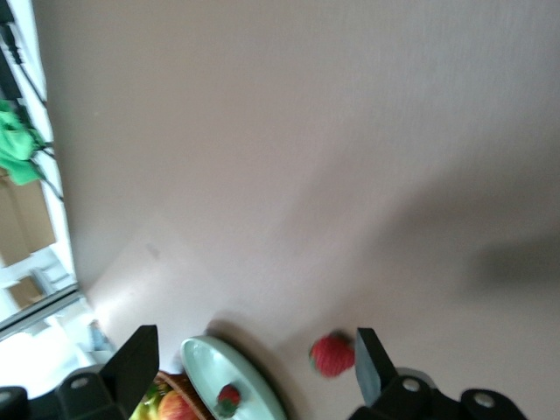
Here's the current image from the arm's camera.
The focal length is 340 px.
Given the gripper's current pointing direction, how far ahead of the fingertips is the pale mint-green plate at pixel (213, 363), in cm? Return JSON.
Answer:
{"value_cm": 30.7}
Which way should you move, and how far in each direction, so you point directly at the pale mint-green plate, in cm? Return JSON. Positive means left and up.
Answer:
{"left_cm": 8.7, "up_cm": -19.9}
